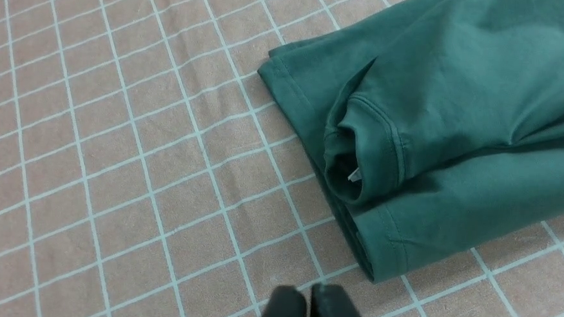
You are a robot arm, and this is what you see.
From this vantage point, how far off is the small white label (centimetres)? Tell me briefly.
It's about 36.9 cm away.
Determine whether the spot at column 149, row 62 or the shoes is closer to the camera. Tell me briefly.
I can't tell, because I don't see any shoes.
